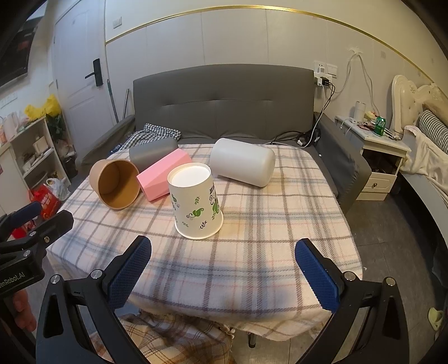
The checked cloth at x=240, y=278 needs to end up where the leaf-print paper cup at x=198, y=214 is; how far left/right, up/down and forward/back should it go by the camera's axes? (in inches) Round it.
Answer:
left 2 inches / up 3 inches / forward 1 inch
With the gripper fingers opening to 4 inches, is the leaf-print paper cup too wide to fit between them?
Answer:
no
